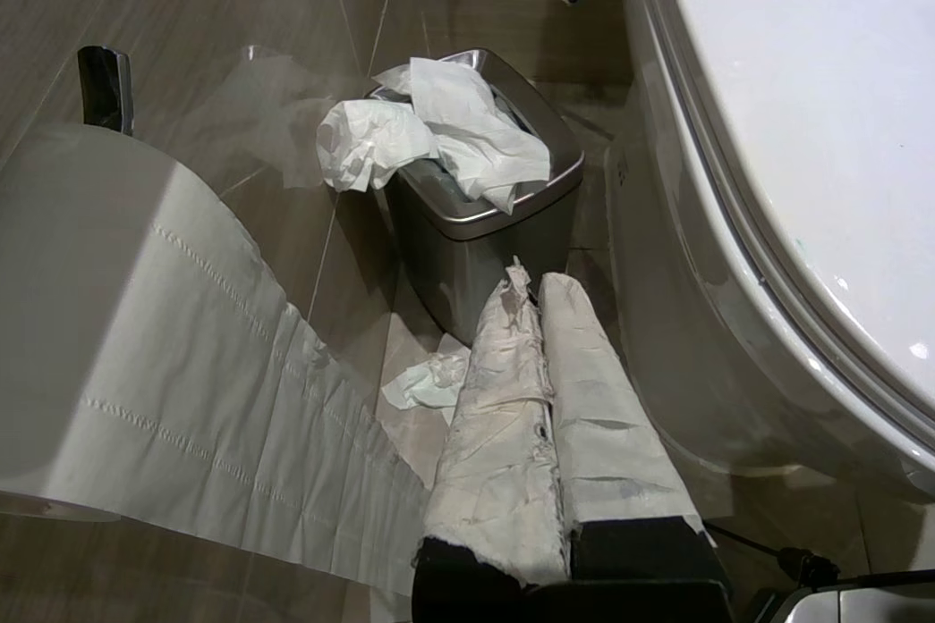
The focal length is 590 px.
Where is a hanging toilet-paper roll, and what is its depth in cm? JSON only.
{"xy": [86, 340], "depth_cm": 14.7}
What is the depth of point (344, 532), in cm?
33.9
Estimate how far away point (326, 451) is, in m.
0.30
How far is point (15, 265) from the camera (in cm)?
14.6
